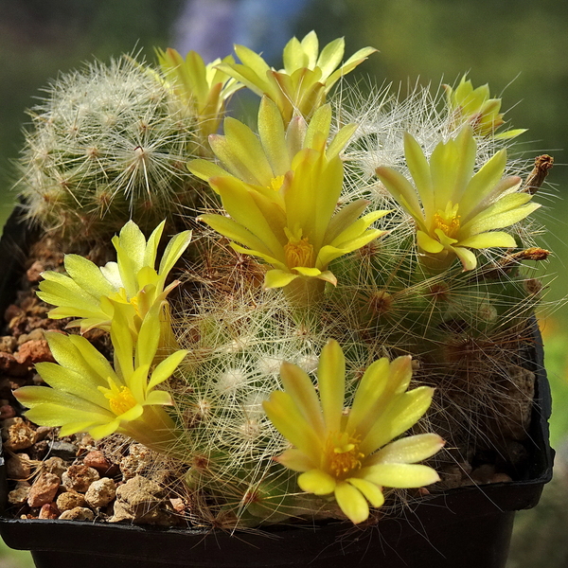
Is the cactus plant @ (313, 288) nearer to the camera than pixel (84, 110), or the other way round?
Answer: the cactus plant @ (313, 288)
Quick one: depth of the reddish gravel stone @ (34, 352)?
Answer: 0.187m
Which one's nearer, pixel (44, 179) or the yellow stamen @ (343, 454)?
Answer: the yellow stamen @ (343, 454)
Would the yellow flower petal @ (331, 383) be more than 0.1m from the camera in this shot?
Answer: yes
